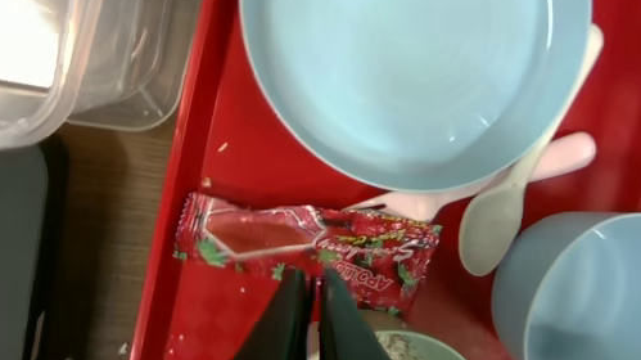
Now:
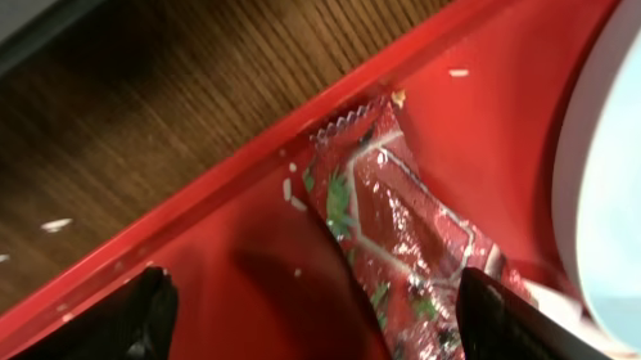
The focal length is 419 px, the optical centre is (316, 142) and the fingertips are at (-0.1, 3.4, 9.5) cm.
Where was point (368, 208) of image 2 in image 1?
[229, 241]
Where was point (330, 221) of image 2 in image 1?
[211, 261]
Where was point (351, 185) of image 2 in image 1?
[212, 238]
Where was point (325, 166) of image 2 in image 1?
[187, 241]
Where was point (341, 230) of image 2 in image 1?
[220, 261]
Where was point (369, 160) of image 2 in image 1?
[210, 221]
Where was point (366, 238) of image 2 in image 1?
[242, 253]
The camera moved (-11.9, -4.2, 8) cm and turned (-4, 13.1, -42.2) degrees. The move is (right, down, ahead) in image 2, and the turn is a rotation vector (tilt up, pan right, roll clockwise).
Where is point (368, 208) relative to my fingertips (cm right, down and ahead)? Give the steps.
Match in image 1: (229, 241)
Lens distortion: small
Without the rotation = (229, 241) rotated by (4, -13.1, 42.2) degrees = (93, 94)
Disparity in x = 93 - 368 = -275 px
Pixels from centre = 93 - 316 = -223 px
Depth = (focal length * move right - pixels from centre * move ahead) / disparity = (419 * (-11.9) - (-223) * 8) / (-275) = (-4986.1 - (-1784)) / (-275) = -3202.1 / (-275) = 11.6 cm
Right of the camera = (x - centre x) * depth / focal length = (368 - 316) * 11.6 / 419 = 1.4 cm
Down from the camera = (y - centre y) * depth / focal length = (208 - 142) * 11.6 / 419 = 1.8 cm
Offset = (right, down, depth) - fingertips = (1.4, 1.8, 11.6) - (-0.1, 3.4, 9.5) = (1.5, -1.6, 2.1) cm
Is that point where the fingertips would close? no
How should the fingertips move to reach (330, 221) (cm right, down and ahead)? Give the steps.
Match in image 1: (211, 261)
Lens distortion: small
Without the rotation = (211, 261) rotated by (4, -13.1, 42.2) degrees = (62, 97)
Disparity in x = 62 - 330 = -268 px
Pixels from centre = 62 - 316 = -254 px
Depth = (focal length * move right - pixels from centre * move ahead) / disparity = (419 * (-11.9) - (-254) * 8) / (-268) = (-4986.1 - (-2032)) / (-268) = -2954.1 / (-268) = 11.0 cm
Right of the camera = (x - centre x) * depth / focal length = (330 - 316) * 11.0 / 419 = 0.4 cm
Down from the camera = (y - centre y) * depth / focal length = (221 - 142) * 11.0 / 419 = 2.1 cm
Offset = (right, down, depth) - fingertips = (0.4, 2.1, 11.0) - (-0.1, 3.4, 9.5) = (0.5, -1.3, 1.5) cm
Is that point where the fingertips would close? no
